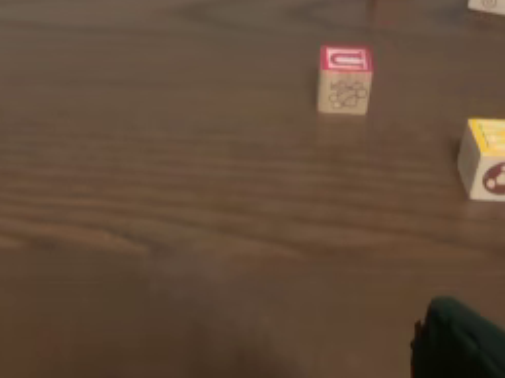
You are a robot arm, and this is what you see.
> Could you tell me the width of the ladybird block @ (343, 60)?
30 mm
